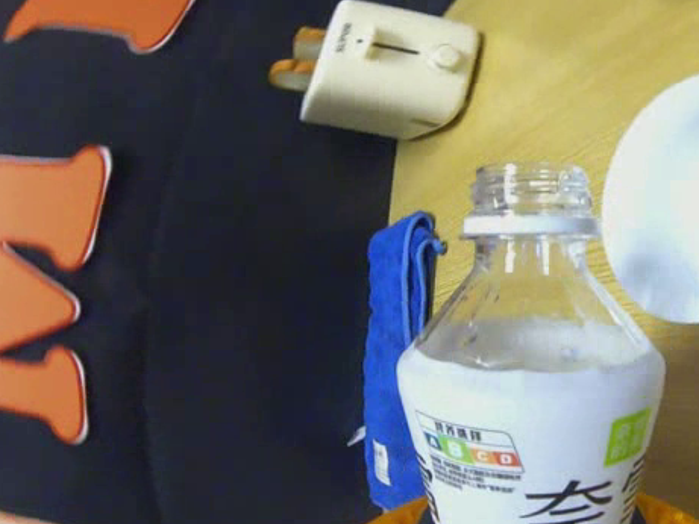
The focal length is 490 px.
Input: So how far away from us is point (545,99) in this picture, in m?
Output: 0.32 m
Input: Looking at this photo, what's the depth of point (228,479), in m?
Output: 0.52 m
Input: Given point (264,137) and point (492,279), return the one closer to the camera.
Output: point (492,279)
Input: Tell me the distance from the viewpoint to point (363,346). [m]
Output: 0.62 m
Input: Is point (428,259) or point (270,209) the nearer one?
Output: point (428,259)
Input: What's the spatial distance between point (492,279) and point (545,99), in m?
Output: 0.29 m
